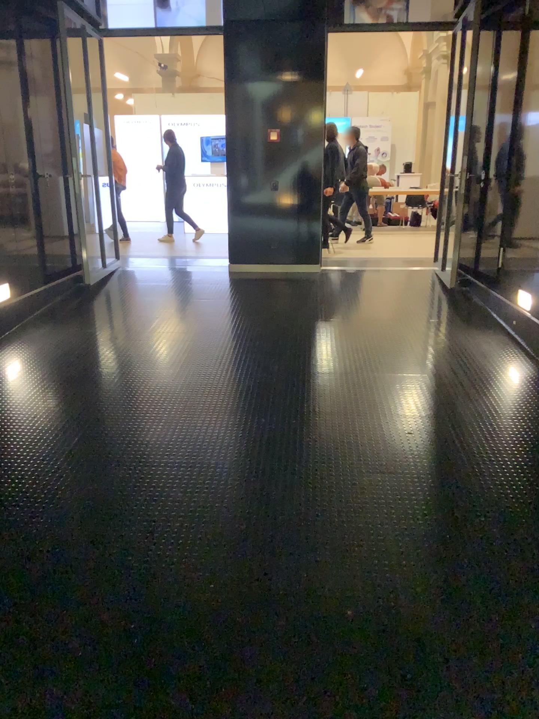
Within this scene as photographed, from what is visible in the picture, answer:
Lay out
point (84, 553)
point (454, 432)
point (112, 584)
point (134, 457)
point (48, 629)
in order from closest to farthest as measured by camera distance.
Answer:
point (48, 629) < point (112, 584) < point (84, 553) < point (134, 457) < point (454, 432)

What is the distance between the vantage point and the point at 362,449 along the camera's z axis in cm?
301

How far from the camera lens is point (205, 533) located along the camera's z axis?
94.3 inches

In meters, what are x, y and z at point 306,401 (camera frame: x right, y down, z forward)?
(0.21, 0.26, 3.55)

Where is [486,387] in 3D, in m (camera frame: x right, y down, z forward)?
(1.33, 0.19, 3.70)

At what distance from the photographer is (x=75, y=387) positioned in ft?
12.3

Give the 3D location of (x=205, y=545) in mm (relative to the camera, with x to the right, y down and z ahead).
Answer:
(-256, 731, 2330)

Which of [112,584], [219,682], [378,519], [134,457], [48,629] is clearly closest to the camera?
[219,682]

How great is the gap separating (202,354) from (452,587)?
8.62ft

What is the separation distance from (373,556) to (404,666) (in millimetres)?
502

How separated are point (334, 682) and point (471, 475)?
4.42ft

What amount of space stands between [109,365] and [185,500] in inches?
70.0

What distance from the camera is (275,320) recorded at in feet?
16.4

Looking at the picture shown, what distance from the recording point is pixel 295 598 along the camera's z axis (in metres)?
2.06

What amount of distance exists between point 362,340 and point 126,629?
3.03m

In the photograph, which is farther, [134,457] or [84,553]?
[134,457]

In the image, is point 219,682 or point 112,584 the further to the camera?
point 112,584

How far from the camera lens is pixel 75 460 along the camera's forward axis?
115 inches

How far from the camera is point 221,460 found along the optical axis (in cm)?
293

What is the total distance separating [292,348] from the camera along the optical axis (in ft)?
14.4

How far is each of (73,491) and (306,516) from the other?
1048 mm

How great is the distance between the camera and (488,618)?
1959 millimetres

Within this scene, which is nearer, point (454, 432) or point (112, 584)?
point (112, 584)
